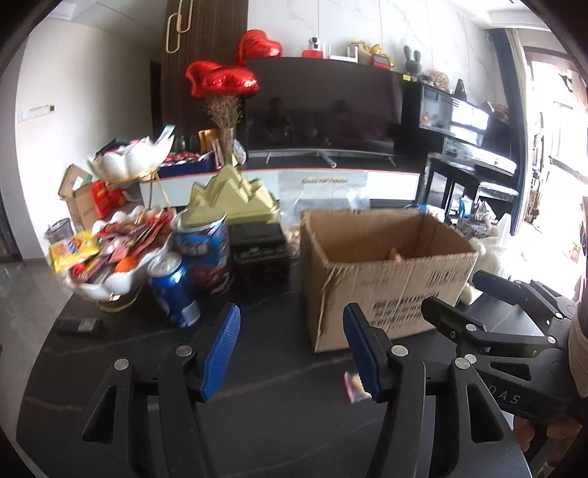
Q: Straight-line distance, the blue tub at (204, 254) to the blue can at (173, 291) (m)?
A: Straight line: 0.082 m.
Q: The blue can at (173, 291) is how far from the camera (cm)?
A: About 28.0 cm.
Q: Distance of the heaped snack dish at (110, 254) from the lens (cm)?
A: Estimated at 30.7 cm.
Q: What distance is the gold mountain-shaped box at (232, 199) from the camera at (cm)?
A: 43.8 cm, roughly.
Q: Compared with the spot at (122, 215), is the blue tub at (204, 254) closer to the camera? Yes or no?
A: Yes.
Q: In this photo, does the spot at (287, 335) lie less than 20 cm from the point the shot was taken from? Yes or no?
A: No.
